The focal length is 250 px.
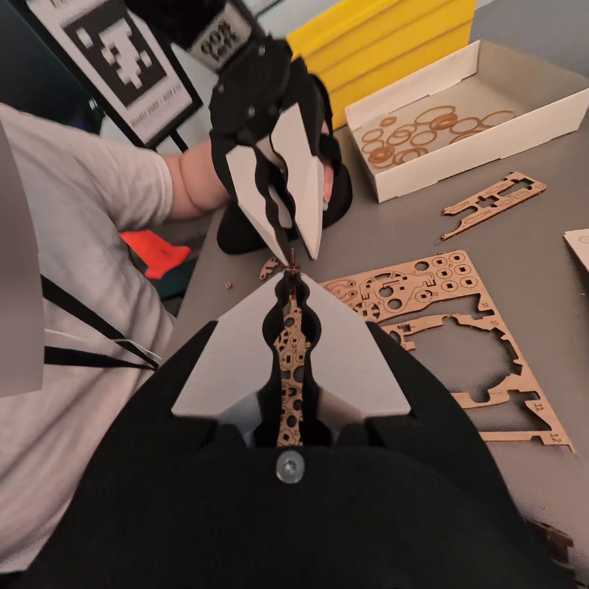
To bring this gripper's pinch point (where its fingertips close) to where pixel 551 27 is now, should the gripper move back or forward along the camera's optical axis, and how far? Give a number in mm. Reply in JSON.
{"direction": "forward", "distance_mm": 158}

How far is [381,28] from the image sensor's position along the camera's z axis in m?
0.298

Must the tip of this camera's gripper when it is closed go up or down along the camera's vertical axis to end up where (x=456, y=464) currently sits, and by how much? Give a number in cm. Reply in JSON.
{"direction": "down", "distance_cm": 5.0}

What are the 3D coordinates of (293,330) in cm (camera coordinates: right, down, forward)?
(-0.1, 3.1, 21.6)

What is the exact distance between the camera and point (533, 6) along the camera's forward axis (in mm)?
355

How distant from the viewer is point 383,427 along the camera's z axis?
0.061 meters

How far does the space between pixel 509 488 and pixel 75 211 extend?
1.408 ft

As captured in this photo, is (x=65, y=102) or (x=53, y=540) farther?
(x=65, y=102)

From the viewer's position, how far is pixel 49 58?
1.049 meters

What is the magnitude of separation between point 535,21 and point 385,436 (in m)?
0.572

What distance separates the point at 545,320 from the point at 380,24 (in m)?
0.371

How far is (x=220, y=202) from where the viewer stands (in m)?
0.400

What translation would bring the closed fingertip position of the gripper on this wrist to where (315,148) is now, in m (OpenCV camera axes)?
(0.015, -0.081, 0.006)

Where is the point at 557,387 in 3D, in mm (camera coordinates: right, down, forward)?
(139, 50, 131)

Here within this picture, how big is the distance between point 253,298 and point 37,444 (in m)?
0.272

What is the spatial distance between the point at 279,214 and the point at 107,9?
75.5cm

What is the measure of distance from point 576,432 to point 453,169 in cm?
22.0

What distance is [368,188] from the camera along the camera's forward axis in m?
0.284

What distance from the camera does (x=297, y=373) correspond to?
0.195m

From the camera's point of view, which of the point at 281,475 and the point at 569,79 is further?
the point at 569,79

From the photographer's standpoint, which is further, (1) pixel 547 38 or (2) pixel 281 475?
(1) pixel 547 38

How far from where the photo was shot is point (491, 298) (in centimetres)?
16.8

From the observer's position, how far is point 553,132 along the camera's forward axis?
0.697 ft

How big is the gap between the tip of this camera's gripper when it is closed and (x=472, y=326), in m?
0.123

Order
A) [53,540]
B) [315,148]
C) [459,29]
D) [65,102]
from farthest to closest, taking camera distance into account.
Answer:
[65,102]
[459,29]
[315,148]
[53,540]

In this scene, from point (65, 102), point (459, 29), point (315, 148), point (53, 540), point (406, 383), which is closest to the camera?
point (53, 540)

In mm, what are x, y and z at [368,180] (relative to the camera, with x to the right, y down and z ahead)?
(87, -135, 293)
